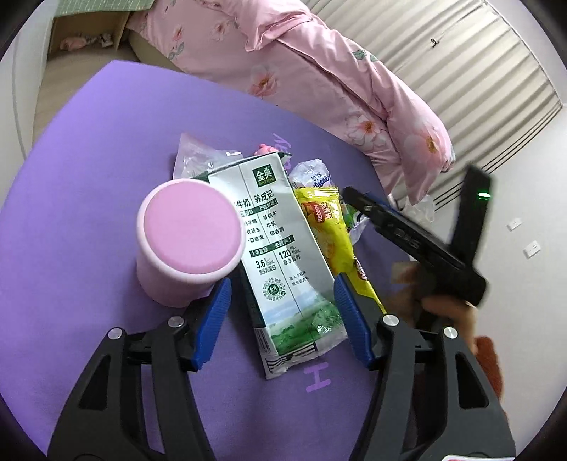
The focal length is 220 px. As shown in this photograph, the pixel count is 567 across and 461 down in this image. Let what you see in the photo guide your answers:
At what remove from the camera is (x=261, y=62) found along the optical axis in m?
0.487

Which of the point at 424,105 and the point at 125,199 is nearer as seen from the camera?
the point at 125,199

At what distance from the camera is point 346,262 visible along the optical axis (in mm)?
145

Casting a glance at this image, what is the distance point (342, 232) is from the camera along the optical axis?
0.507 ft

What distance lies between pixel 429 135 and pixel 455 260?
0.371m

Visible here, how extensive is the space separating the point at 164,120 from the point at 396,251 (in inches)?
14.69

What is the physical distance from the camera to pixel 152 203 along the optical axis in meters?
0.078

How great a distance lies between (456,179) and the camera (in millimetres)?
1604

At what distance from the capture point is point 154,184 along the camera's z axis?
14.8 cm

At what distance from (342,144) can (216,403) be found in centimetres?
43.2

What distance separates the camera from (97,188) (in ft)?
0.384

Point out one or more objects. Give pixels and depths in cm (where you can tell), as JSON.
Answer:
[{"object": "yellow snack wrapper", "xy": [333, 240]}, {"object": "purple mat", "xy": [89, 177]}, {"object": "pink cup", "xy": [188, 237], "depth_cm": 8.1}, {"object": "flattened milk carton", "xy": [284, 255]}]

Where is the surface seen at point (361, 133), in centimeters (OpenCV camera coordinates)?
(18.2, -21.1, 43.7)

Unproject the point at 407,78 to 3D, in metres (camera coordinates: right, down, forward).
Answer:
(1.236, -1.451, 1.492)

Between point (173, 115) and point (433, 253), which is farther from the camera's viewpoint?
point (173, 115)

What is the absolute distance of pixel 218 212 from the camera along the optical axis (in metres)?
0.094

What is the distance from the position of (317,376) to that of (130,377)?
0.150 metres

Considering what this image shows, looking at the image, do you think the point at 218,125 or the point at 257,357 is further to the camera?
the point at 218,125
